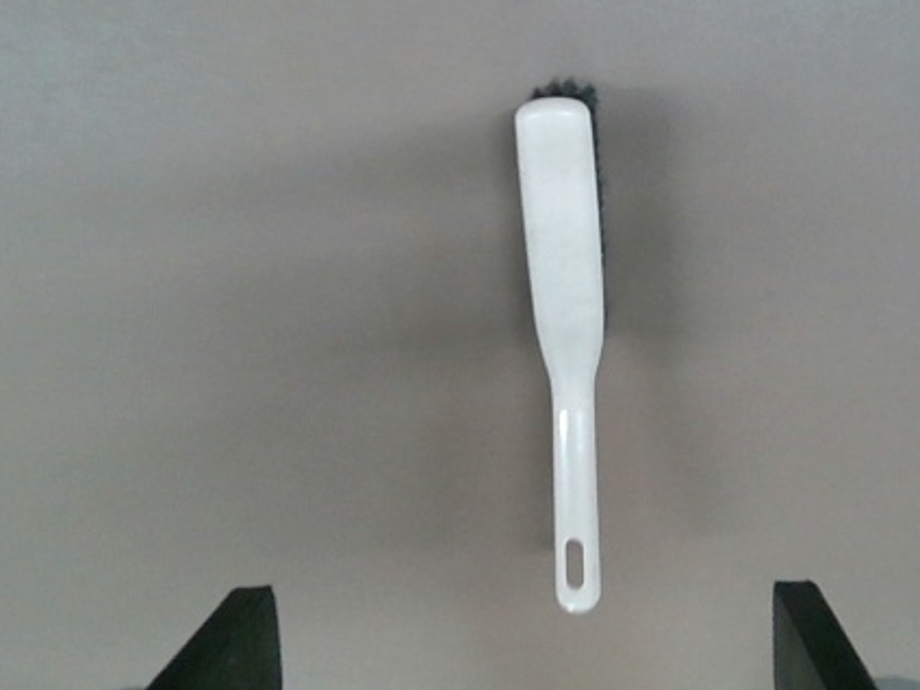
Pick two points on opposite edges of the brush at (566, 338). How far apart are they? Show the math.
Physical size ≈ 29.8 cm
Edge pixels: (554, 81), (580, 610)
Size in the image = √((580 - 554)² + (610 - 81)²) = 530 px
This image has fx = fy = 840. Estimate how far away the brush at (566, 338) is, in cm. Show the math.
Distance from the camera = focal length × physical size / size in the image = 840 × 29.8 / 530 = 47.2 cm
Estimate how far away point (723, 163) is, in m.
0.471
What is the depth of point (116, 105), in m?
0.490
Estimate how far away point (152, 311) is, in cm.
53.2
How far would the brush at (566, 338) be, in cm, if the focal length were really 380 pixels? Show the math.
Distance from the camera = focal length × physical size / size in the image = 380 × 29.8 / 530 = 21.4 cm
